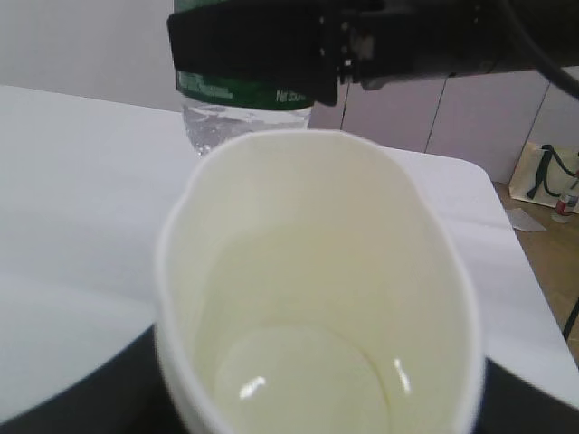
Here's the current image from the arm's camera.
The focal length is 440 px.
Camera-wise, point column 135, row 156 or point column 24, row 72, which is closer? Answer in a sentence.
Point column 135, row 156 is closer to the camera.
what is distance of point column 141, row 235 to the camera
Measure in metres. Tell me briefly.
Depth: 0.310 m.
In this image, which is closer: point column 408, row 109 or point column 5, row 302? Answer in a sentence.
The closer one is point column 5, row 302.
Q: distance between point column 5, row 302 and point column 24, row 72 in metres? Tell me briefly.
Somewhere around 0.496 m.
Is point column 38, row 309 set back farther from the camera than point column 450, row 231?
no
Give the 3D distance separating point column 135, row 156 and point column 408, row 109. Measure in metres. Tell me briefly.
~1.648 m
